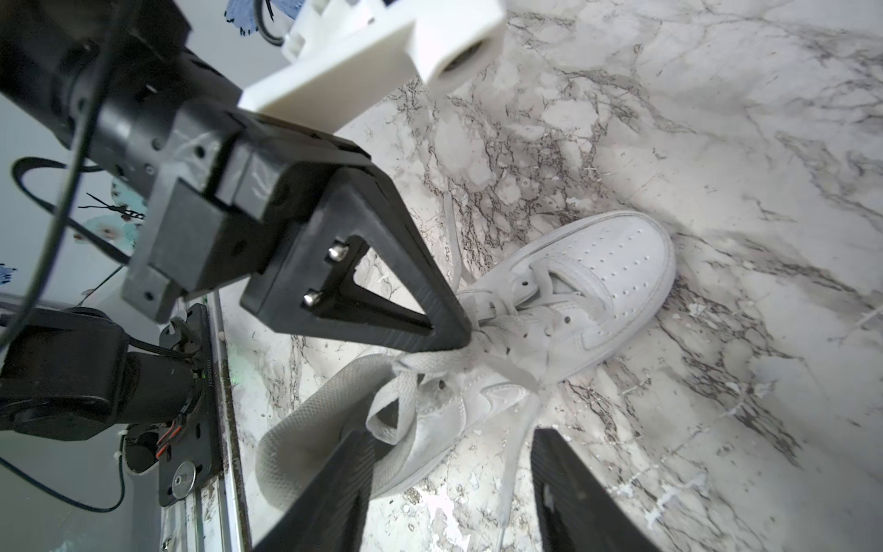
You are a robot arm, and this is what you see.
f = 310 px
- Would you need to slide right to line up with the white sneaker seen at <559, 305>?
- Yes
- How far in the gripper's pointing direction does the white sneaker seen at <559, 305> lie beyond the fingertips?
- 3.5 in
